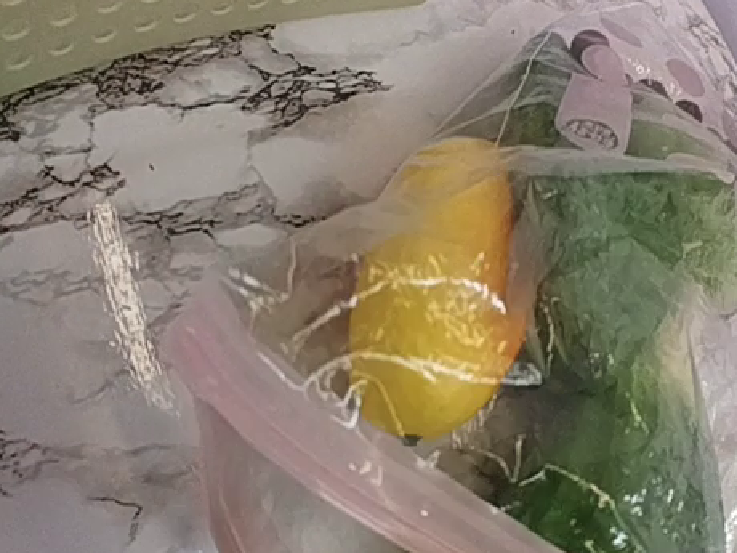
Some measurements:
If the camera had to dodge the bag at [491, 380], which way should it dodge, right or left?
Options: left | right
Answer:
left
Would you be wrong to say the bag at [491, 380] is in neither the centre nor the left of the picture?
Options: yes | no
Answer:
no
